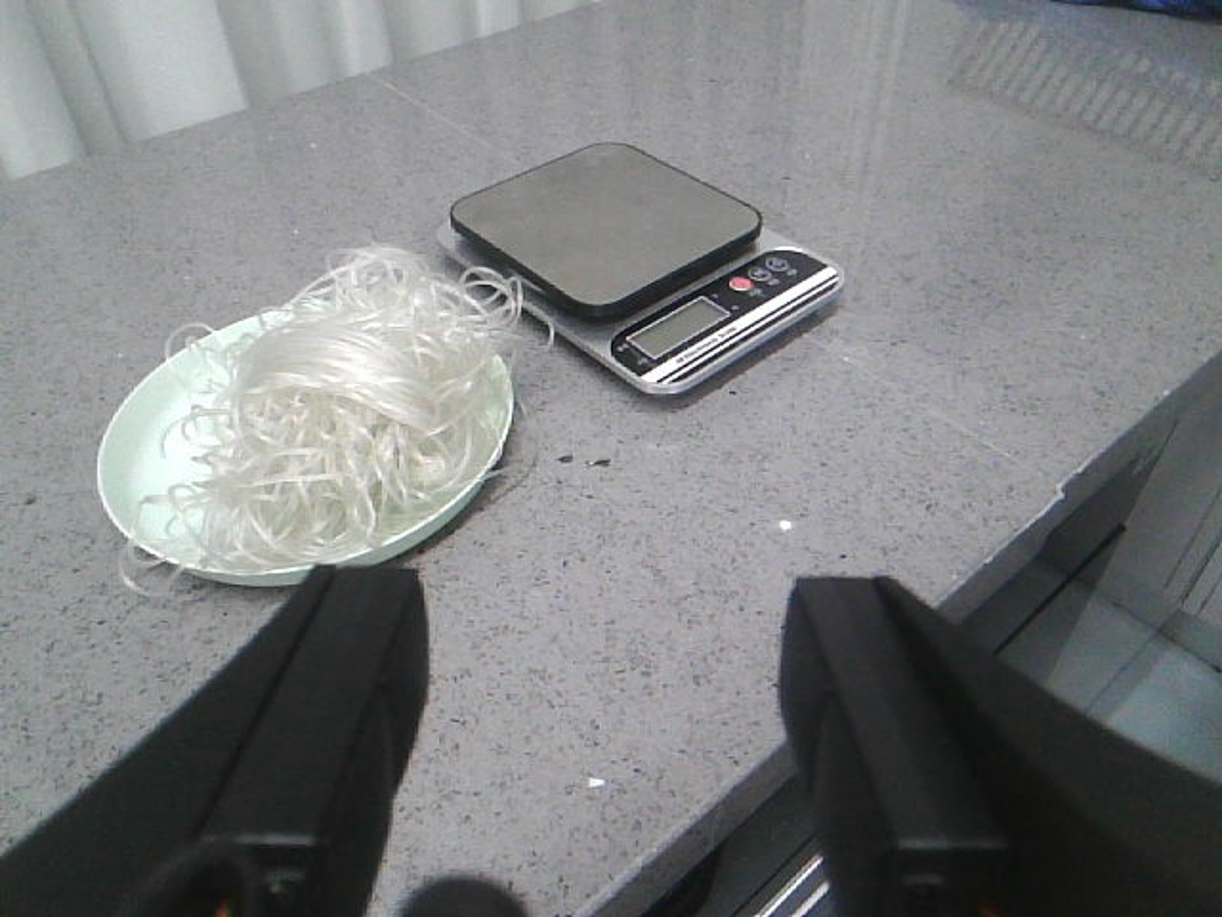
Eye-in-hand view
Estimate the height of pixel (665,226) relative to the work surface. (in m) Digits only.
0.036

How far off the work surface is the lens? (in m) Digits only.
0.304

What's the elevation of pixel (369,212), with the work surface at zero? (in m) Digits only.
0.000

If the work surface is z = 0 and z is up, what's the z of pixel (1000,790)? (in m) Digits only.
0.229

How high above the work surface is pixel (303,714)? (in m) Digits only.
0.229

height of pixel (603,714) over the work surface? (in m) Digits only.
0.000

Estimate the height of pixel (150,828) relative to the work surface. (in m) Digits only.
0.236

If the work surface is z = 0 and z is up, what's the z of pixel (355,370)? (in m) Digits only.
0.071

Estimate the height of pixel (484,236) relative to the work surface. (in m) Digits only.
0.039

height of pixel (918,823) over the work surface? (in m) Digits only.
0.228

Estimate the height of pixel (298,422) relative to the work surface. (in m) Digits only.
0.061

